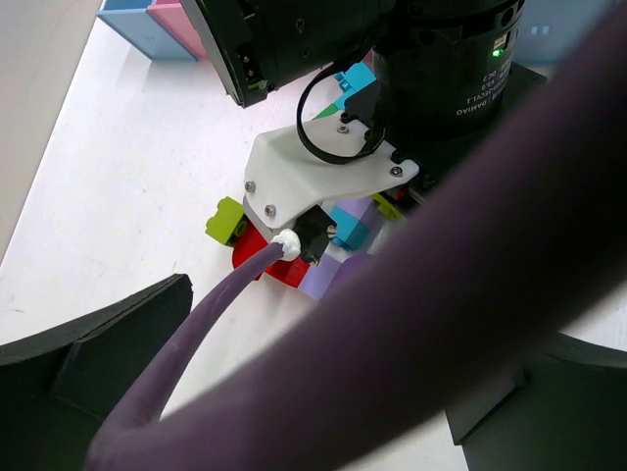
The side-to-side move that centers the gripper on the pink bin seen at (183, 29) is 0.124 m left.
